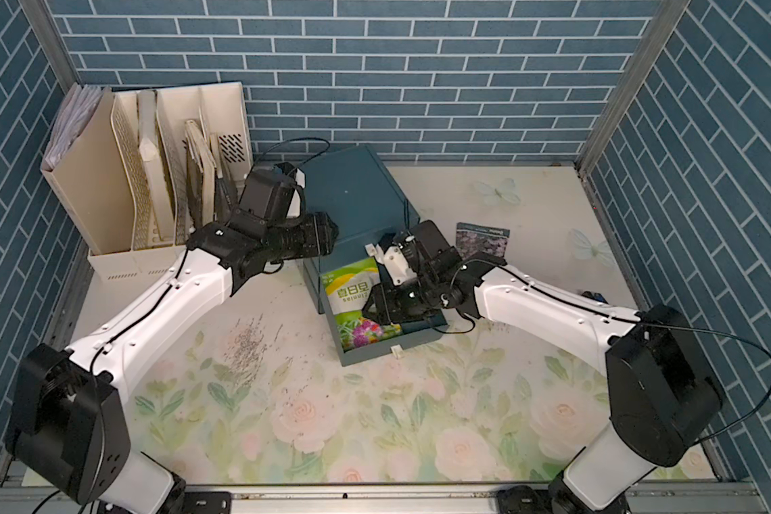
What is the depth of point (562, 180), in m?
1.242
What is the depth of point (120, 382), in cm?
44.3
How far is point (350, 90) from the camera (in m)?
1.110
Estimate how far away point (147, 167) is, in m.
0.902
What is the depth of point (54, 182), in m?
0.808
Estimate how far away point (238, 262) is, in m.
0.575
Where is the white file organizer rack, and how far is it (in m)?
(191, 149), 0.971 m
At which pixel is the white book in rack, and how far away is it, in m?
(150, 146), 0.889 m
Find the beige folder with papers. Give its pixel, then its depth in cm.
(85, 155), 84.7 cm
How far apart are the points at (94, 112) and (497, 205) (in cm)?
87.4
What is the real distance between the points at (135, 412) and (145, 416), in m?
0.019
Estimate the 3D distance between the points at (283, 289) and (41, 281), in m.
0.474
